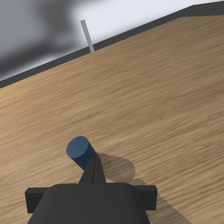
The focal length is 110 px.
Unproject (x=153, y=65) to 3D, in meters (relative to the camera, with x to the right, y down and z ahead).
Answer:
(0.143, -0.164, 0.407)

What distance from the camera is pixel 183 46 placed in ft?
1.489

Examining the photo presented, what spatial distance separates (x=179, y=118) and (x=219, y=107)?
7.3 cm

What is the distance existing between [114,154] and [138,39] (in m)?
0.706

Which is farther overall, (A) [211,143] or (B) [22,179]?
(B) [22,179]

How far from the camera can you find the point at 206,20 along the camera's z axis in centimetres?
60.8

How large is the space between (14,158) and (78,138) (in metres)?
0.195

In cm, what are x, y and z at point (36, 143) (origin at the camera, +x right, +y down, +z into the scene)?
(-18.8, 7.8, 26.3)

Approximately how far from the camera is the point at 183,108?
242mm

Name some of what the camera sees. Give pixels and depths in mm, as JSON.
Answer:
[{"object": "cylinder", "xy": [80, 151], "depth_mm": 160}]

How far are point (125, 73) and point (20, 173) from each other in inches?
16.04

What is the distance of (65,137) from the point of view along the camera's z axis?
0.257m

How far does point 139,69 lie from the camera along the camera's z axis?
0.408 metres

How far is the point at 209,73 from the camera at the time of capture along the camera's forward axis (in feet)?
0.994

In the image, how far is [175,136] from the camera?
202 millimetres

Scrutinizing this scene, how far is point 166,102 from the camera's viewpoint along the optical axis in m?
0.266
